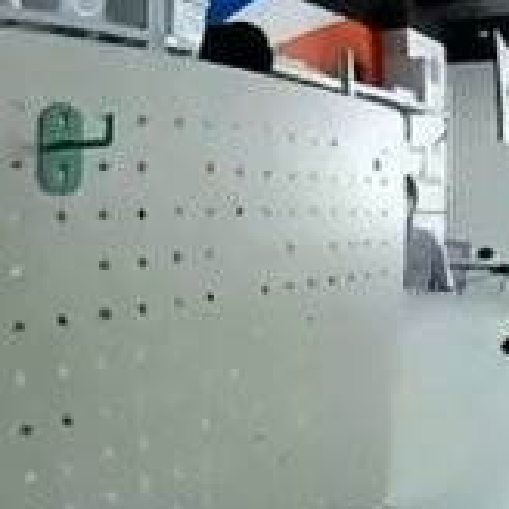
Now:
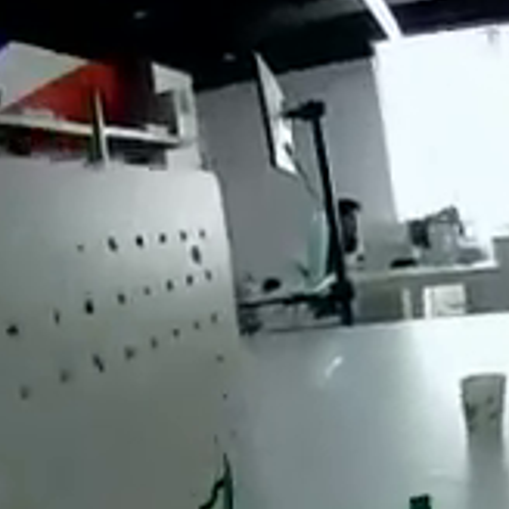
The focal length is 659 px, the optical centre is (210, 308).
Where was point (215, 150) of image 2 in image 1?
[454, 120]
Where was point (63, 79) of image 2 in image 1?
[318, 32]
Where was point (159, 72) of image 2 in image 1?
[413, 39]
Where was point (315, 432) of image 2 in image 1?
[484, 376]
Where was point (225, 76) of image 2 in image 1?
[475, 51]
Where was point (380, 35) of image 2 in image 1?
out of view
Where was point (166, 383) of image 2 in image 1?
[339, 244]
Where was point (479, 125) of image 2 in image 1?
out of view
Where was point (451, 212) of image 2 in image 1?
out of view
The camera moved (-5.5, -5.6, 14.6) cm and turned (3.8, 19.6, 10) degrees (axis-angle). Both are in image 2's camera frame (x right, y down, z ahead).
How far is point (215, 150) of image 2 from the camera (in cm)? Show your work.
Same point in image 1: (454, 120)
Lens distortion: too large to triangulate
Estimated depth ≈ 553.7 cm
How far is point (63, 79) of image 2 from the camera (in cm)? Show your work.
Same point in image 1: (318, 32)
Lens distortion: too large to triangulate
Estimated depth ≈ 433.4 cm
